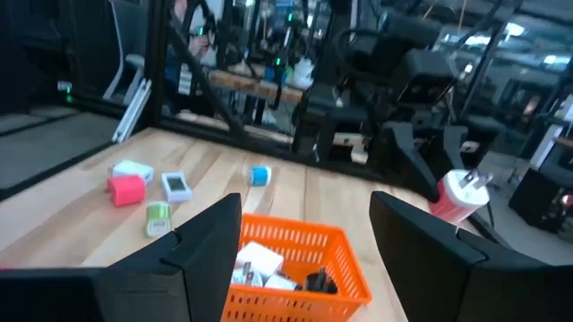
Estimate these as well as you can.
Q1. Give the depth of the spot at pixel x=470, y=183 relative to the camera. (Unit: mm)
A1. 221 millimeters

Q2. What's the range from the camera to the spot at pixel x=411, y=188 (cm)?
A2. 25.6 centimeters

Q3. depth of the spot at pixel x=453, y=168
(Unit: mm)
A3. 257 millimeters

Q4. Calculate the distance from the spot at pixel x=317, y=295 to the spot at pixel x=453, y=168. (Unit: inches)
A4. 6.5 inches

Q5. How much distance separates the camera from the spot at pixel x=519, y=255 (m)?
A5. 0.062 meters

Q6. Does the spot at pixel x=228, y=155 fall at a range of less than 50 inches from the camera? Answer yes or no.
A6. Yes

